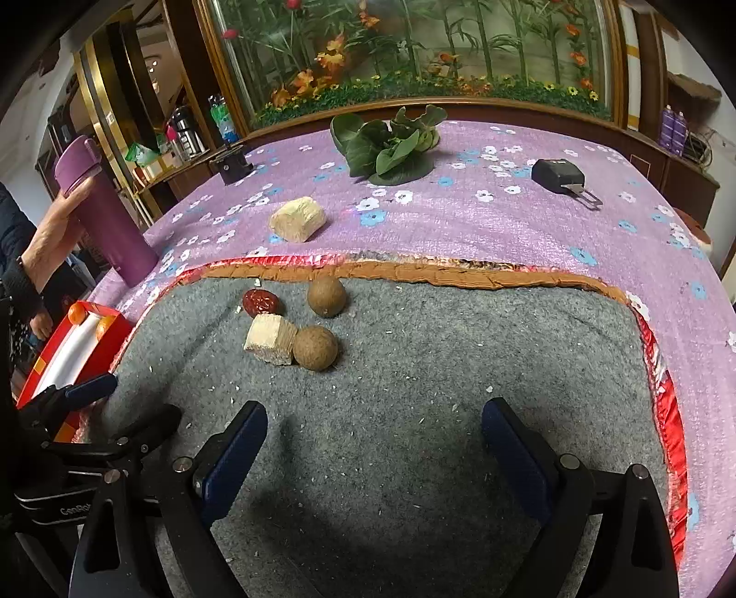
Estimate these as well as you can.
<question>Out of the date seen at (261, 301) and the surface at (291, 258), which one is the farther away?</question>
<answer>the surface at (291, 258)</answer>
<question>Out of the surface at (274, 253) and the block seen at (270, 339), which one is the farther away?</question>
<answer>the surface at (274, 253)</answer>
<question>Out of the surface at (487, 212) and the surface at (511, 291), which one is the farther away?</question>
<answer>the surface at (487, 212)</answer>
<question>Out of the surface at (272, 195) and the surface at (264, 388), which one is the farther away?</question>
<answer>the surface at (272, 195)</answer>
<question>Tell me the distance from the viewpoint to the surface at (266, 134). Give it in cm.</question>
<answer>111.5 cm</answer>
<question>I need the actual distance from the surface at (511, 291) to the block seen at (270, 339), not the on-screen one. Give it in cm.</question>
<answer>13.2 cm</answer>
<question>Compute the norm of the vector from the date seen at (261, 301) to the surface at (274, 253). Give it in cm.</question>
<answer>7.6 cm</answer>
